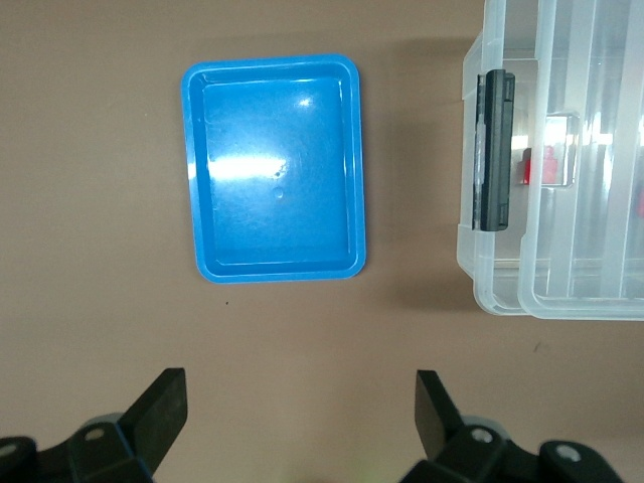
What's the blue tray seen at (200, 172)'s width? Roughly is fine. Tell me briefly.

Around 269 millimeters across.

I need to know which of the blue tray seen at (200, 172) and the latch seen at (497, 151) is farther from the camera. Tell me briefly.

The blue tray, by depth.

